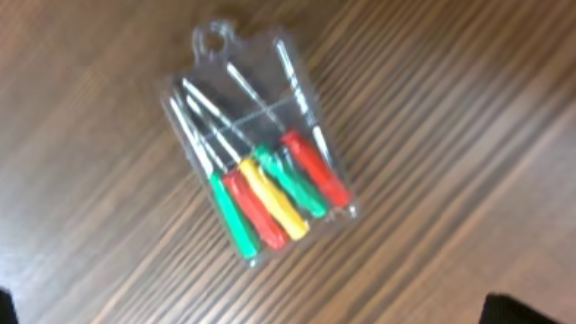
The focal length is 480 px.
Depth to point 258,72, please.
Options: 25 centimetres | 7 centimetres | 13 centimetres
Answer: 25 centimetres
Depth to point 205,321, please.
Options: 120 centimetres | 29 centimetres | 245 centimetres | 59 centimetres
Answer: 29 centimetres
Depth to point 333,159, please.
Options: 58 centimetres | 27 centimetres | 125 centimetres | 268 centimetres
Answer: 27 centimetres
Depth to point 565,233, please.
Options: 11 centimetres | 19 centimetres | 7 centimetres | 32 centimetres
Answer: 32 centimetres
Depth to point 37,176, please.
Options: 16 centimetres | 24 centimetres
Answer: 24 centimetres
